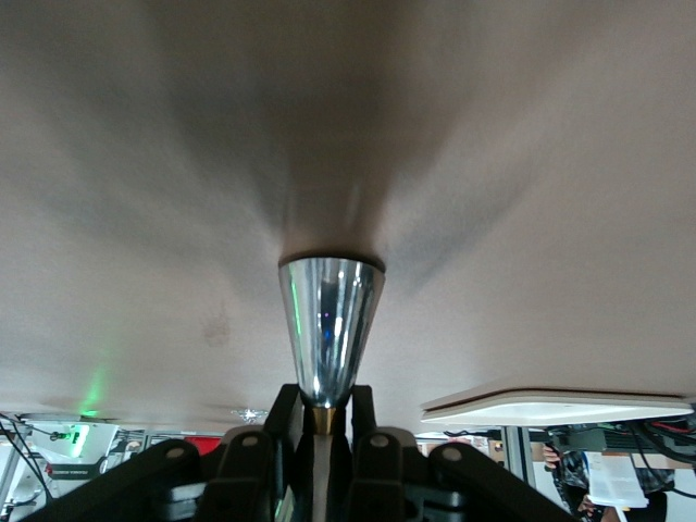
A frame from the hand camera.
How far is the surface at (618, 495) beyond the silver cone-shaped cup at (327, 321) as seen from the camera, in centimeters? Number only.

80.6

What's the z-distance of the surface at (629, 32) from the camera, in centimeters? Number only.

6.8

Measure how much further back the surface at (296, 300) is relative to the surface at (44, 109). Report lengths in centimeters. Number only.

5.9

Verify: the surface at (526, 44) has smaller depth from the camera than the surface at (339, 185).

yes

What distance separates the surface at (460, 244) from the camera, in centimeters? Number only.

13.8

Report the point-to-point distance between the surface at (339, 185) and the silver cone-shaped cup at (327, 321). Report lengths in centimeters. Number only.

5.1

